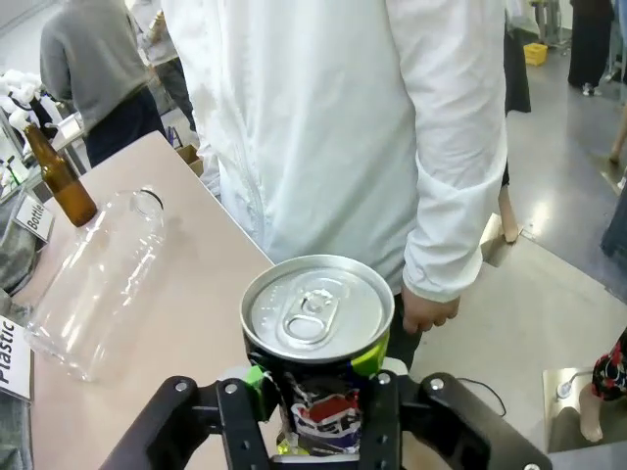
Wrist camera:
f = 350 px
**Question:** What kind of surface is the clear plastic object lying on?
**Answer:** It is lying on a flat, pale pinkish-beige tabletop.

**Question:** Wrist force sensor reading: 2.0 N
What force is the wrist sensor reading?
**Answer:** The wrist force sensor reads 2.0 N.

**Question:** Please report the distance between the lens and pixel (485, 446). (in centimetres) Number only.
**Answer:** 7.0

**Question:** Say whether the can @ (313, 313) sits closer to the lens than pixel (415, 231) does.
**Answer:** yes

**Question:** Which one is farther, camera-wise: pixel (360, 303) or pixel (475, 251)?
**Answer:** pixel (475, 251)

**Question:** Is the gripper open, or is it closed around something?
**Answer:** The gripper is closed around a drink can.

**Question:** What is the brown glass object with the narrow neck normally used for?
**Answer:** Holding a drink

